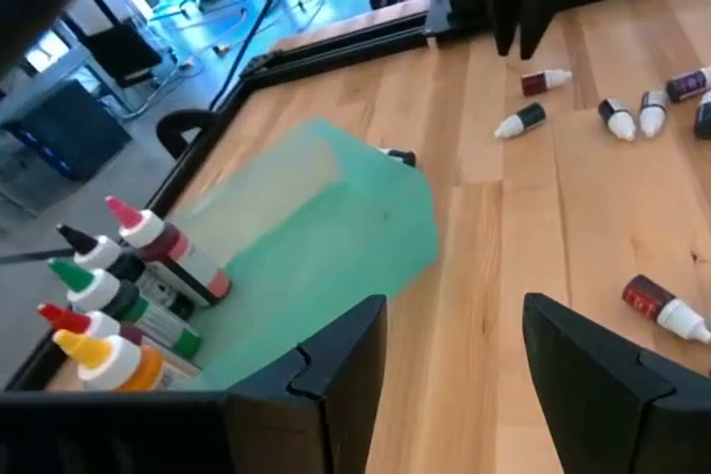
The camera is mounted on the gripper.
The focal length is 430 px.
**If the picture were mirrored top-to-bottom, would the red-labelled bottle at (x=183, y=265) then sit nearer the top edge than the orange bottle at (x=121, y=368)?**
No

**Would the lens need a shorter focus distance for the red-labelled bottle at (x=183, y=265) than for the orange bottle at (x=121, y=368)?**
No

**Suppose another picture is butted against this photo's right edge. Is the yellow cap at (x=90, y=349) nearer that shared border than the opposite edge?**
No

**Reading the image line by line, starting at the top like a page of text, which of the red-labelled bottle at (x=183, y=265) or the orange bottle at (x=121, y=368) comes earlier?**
The red-labelled bottle

